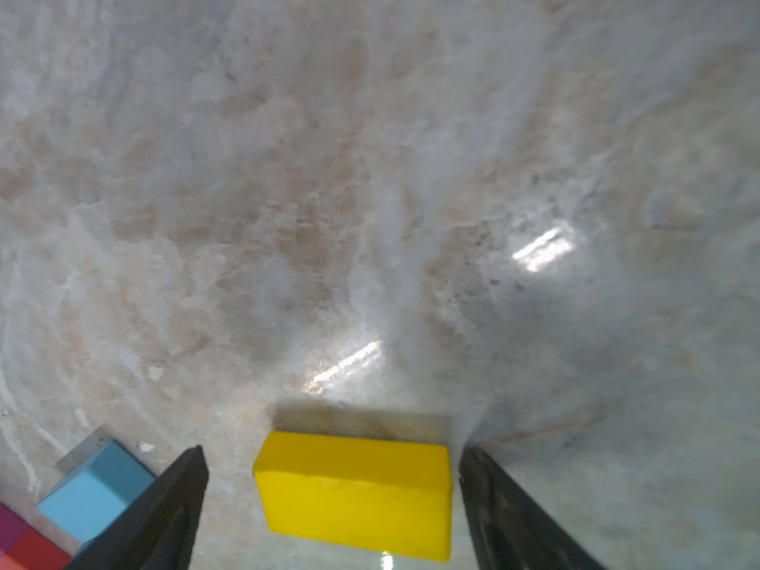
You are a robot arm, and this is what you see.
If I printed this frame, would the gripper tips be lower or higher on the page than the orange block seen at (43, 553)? higher
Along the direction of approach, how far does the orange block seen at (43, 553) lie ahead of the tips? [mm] 42
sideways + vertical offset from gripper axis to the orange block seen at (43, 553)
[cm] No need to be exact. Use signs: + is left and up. +18, -14
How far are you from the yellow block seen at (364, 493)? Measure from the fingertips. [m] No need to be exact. 0.01
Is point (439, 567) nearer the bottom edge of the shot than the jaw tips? yes
